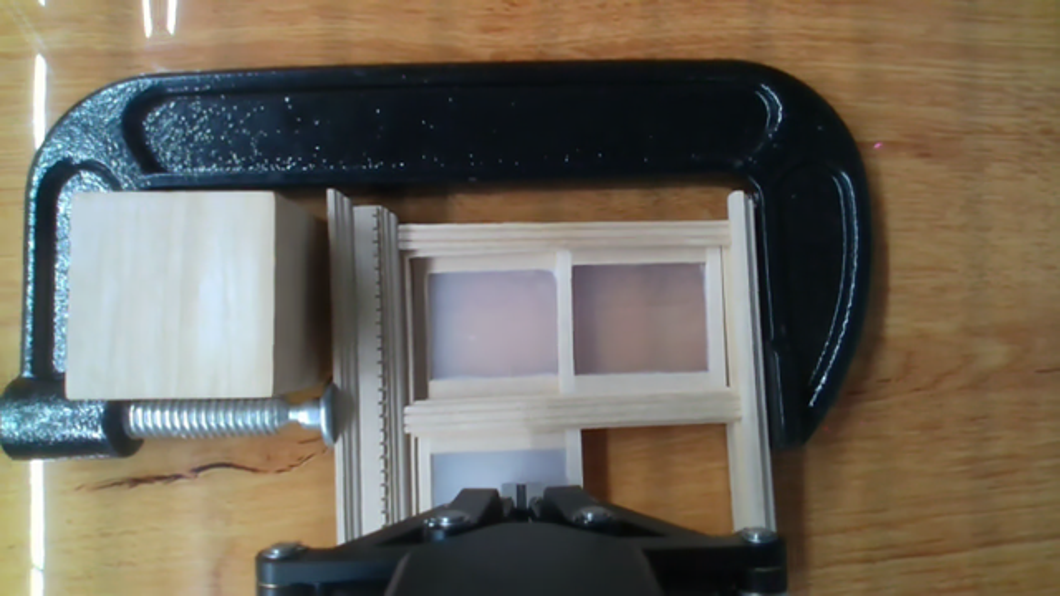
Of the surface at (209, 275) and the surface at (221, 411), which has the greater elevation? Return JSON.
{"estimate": "surface at (209, 275)"}

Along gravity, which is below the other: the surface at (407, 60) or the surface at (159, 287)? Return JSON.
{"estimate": "surface at (407, 60)"}

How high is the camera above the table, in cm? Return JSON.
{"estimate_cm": 27.9}

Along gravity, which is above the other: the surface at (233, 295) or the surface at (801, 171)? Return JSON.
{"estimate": "surface at (233, 295)"}

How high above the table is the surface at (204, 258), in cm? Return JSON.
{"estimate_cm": 5.6}

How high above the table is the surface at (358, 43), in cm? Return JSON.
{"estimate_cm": 0.0}

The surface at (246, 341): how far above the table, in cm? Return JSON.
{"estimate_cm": 5.6}

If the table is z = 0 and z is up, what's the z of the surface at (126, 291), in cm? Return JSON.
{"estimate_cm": 5.6}

